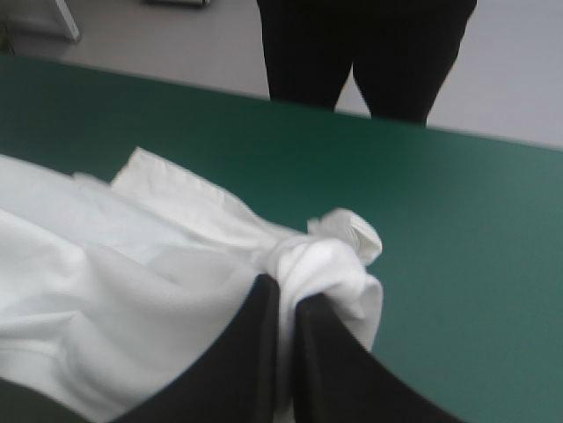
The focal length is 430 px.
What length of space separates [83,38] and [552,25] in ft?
6.045

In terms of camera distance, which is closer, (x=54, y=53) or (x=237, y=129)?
(x=237, y=129)

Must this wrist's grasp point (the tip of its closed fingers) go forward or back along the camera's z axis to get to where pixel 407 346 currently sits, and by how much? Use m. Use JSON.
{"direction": "forward", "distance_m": 0.361}

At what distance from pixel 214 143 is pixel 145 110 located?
14.4 cm

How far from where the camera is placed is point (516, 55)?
154.0cm

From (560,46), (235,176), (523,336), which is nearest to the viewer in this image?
(523,336)

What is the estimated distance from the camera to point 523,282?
51.6cm

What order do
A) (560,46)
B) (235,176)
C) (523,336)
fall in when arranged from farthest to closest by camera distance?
1. (560,46)
2. (235,176)
3. (523,336)

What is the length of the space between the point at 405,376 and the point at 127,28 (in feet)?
5.908

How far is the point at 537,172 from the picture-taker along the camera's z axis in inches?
23.71

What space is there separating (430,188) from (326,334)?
549mm

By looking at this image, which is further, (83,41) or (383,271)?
(83,41)

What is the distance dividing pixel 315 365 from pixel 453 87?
155.8 cm

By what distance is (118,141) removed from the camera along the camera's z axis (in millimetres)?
687

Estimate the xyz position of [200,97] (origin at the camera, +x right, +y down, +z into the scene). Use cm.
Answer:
(-13.5, -15.7, 73.2)

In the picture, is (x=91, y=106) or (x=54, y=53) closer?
(x=91, y=106)

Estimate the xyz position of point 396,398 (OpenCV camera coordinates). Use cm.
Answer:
(1.7, 3.1, 6.6)

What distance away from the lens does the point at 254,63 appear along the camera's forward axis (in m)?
1.657

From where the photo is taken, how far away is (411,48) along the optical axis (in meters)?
0.787

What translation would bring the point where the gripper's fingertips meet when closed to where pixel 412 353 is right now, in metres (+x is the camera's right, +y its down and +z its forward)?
(0.143, 0.146, 0.357)

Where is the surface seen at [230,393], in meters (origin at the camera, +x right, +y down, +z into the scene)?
(-0.007, 0.031, 0.066)

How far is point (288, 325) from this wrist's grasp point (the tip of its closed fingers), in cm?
1.8

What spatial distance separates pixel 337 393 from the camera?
0.219 feet

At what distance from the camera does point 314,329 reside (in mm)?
89

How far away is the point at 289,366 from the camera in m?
0.106

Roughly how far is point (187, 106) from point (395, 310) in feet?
1.489

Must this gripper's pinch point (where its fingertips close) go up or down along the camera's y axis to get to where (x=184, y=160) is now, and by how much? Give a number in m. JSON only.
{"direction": "up", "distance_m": 0.077}
